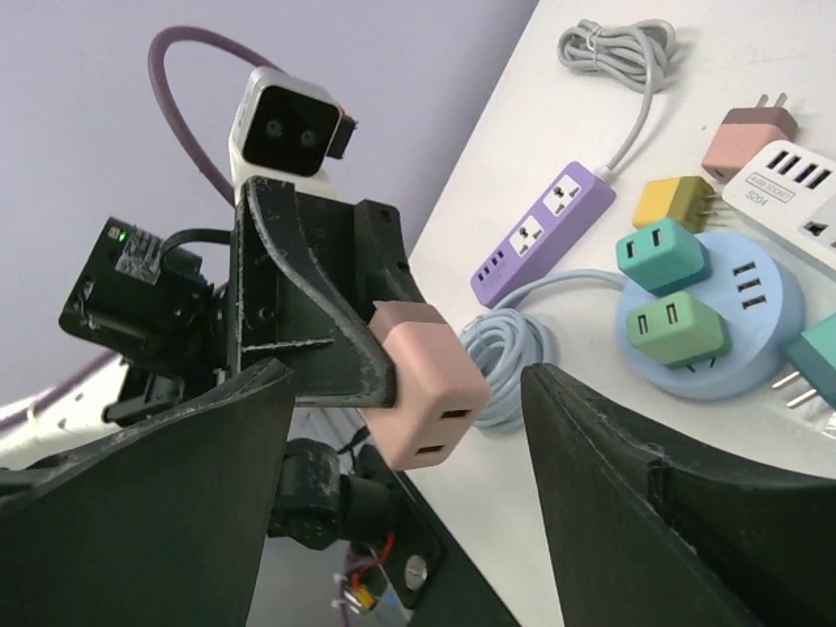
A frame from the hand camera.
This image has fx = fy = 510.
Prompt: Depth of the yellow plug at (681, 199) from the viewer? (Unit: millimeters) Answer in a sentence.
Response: In this image, the depth of the yellow plug at (681, 199) is roughly 367 mm.

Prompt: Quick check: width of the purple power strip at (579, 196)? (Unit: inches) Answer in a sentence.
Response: A grasp on the purple power strip at (579, 196) requires a jaw opening of about 2 in.

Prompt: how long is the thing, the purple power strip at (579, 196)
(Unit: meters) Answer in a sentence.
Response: The longest measurement of the purple power strip at (579, 196) is around 0.15 m.

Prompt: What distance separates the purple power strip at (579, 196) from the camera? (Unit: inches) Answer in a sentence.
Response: Looking through the camera, the purple power strip at (579, 196) is about 18 in away.

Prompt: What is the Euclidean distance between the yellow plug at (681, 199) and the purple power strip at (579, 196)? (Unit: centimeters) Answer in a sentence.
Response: A string stretched from the yellow plug at (681, 199) to the purple power strip at (579, 196) would measure 10 cm.

